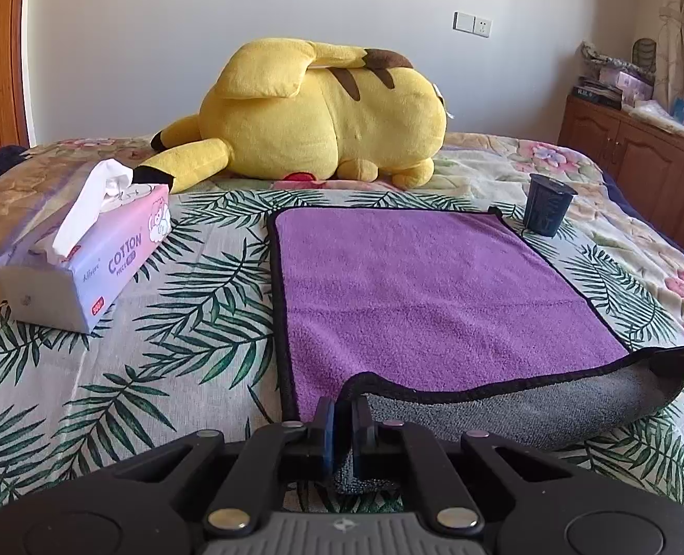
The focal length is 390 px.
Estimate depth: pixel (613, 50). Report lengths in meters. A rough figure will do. 1.31 meters
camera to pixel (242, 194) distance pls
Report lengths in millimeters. 426 millimeters
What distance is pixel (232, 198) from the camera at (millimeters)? 418 millimeters
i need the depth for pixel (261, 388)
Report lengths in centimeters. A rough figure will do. 20 centimeters
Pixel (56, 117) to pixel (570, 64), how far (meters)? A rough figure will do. 2.26 meters
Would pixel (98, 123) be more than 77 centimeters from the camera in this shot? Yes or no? Yes
